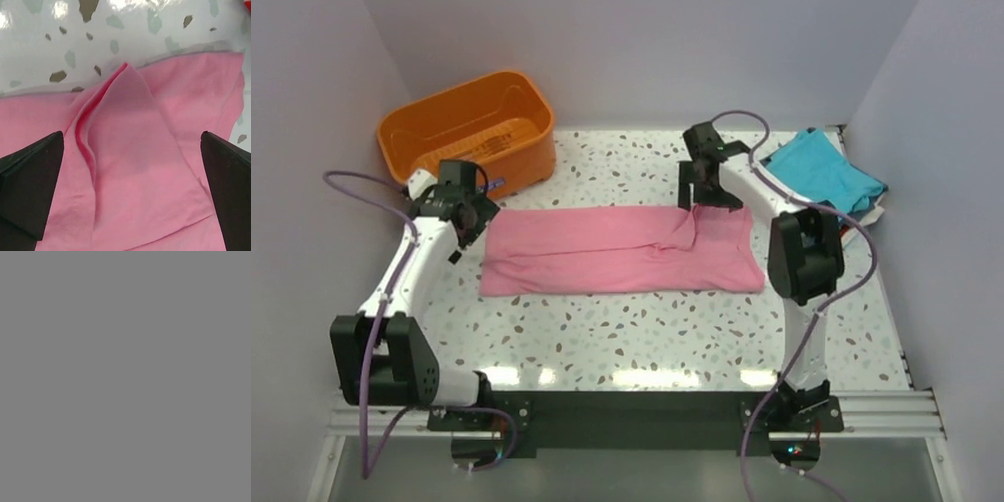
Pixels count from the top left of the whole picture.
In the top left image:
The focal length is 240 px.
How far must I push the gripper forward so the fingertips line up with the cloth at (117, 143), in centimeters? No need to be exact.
3 centimeters
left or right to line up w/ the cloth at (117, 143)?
left
